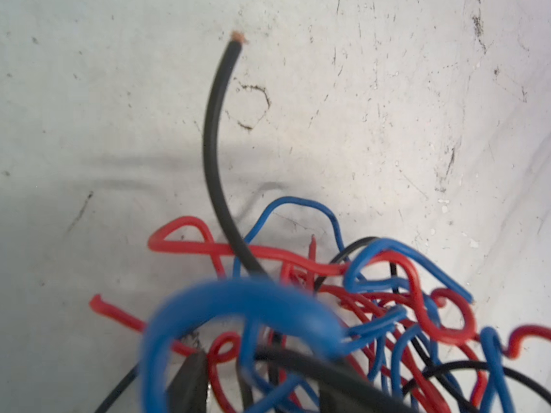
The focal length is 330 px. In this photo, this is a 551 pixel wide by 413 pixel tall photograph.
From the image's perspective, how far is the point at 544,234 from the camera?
0.28m

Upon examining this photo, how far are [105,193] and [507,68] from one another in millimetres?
306

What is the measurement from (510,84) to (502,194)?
0.09 meters

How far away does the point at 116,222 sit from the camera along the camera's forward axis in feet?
0.35

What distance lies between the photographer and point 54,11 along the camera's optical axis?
0.10 meters

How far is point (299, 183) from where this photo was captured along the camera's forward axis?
0.15 m

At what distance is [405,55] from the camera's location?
194 millimetres

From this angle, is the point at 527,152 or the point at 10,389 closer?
the point at 10,389

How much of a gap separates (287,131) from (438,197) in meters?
0.11

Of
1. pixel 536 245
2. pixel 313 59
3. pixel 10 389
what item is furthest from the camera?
pixel 536 245

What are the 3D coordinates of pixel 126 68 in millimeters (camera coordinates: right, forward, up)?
(-52, 110, 45)

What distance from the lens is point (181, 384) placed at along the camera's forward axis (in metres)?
0.08

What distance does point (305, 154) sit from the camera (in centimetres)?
14.9

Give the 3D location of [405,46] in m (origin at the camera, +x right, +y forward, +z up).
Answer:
(0.078, 0.194, 0.090)

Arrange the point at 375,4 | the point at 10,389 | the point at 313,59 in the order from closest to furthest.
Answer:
1. the point at 10,389
2. the point at 313,59
3. the point at 375,4

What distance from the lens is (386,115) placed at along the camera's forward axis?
0.18 m

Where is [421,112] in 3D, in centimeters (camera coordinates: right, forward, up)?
(8.8, 19.8, 5.4)

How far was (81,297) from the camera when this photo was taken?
10.1cm

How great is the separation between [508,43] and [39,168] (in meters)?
0.33

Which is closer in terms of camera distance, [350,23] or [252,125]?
[252,125]

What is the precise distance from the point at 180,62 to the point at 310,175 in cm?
7.0

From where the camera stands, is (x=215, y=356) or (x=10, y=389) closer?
(x=10, y=389)

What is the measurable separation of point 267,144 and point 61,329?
0.09m
